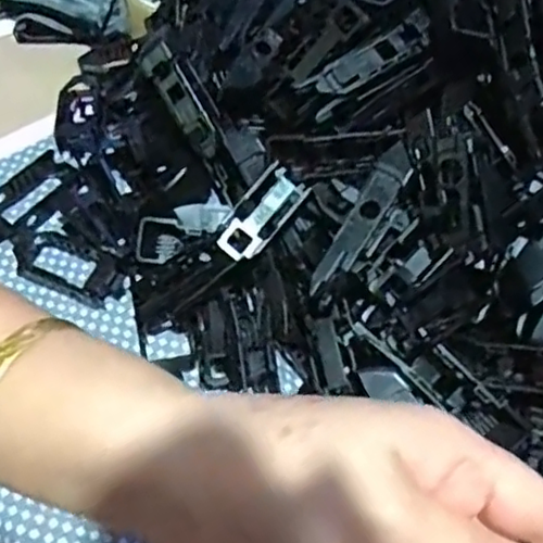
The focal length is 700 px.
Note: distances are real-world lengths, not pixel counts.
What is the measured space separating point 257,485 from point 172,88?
197mm

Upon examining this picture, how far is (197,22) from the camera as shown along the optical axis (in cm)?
33.2

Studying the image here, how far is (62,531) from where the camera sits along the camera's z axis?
240 mm

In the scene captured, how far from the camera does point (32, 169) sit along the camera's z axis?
32.6 centimetres

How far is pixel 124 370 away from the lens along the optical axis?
20.0 centimetres

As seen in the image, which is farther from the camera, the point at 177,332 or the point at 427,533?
the point at 177,332

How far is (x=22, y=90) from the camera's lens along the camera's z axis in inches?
14.47

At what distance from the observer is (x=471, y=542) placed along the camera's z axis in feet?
0.567

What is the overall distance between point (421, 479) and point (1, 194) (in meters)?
0.229

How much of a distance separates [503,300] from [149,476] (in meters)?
0.140

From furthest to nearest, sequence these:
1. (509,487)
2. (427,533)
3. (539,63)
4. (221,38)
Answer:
(221,38) → (539,63) → (509,487) → (427,533)

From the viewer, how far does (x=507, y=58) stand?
0.876 ft

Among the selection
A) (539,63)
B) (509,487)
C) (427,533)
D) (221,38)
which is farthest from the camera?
(221,38)

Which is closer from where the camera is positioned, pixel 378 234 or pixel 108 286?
pixel 378 234

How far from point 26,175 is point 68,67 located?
2.90 inches

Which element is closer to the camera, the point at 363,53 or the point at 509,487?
the point at 509,487

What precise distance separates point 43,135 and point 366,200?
0.183m

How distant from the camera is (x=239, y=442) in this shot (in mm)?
169

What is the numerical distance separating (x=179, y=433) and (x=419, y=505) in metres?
0.061

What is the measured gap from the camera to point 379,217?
25.4 cm

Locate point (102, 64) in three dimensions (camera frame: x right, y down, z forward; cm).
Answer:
(-8.9, -10.8, 36.8)

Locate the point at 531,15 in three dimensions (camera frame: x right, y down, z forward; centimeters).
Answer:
(9.7, -9.5, 26.3)

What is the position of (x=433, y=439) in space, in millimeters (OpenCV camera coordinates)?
(42, 44, 183)
